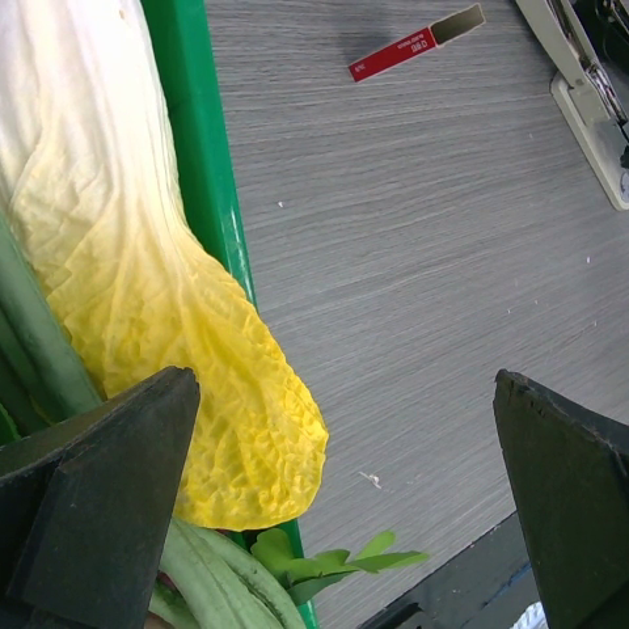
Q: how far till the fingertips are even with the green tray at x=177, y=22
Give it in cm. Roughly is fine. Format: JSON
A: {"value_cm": 12}
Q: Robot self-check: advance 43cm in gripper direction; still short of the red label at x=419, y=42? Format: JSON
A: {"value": false}
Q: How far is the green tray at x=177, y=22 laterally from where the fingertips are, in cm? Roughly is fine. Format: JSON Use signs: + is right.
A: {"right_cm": -6}
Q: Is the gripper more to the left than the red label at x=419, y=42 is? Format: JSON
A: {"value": true}
